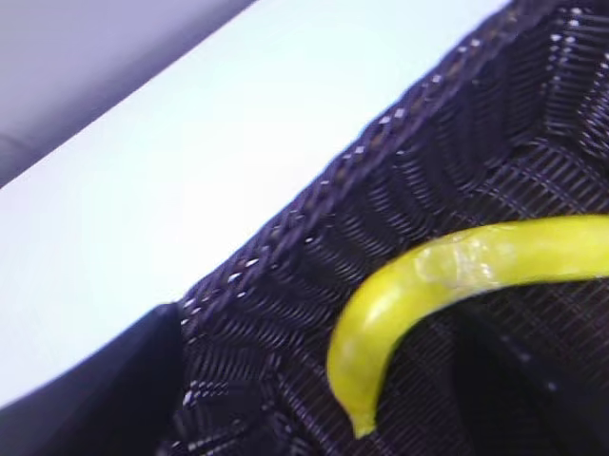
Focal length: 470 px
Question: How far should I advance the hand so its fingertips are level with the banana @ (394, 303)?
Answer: 106 millimeters

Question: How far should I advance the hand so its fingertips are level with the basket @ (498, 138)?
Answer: 159 millimeters

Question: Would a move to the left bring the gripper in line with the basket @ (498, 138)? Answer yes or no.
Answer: No

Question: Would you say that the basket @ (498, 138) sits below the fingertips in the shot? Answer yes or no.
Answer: No

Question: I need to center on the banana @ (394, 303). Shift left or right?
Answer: Right

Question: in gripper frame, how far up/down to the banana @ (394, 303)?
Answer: Down 53 millimeters

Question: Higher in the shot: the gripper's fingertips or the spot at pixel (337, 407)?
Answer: The gripper's fingertips

